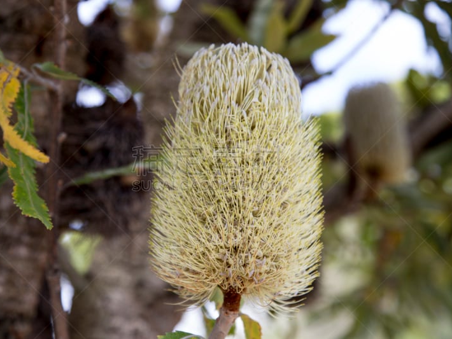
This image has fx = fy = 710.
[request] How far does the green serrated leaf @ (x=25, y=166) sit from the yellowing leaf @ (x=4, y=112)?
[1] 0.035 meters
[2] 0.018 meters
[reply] [1] 0.035 meters
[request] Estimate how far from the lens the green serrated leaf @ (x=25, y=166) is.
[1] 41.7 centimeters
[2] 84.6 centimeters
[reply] [1] 41.7 centimeters
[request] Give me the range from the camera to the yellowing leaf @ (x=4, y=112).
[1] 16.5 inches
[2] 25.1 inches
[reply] [1] 16.5 inches
